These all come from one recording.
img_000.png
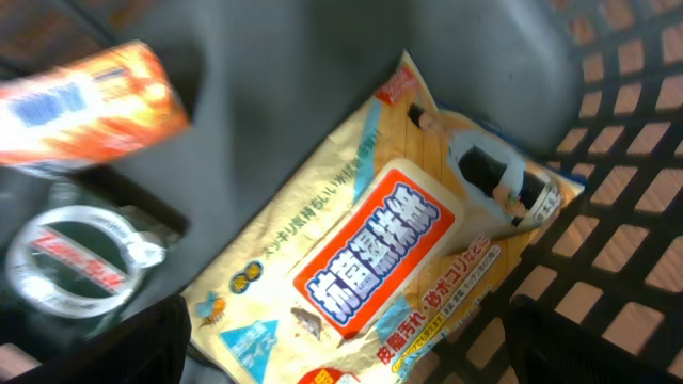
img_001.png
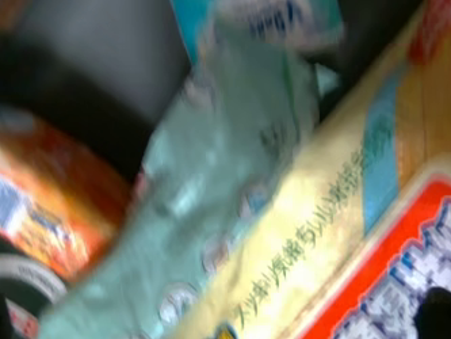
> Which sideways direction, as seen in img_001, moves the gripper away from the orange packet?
Right.
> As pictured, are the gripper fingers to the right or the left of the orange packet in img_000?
Right.
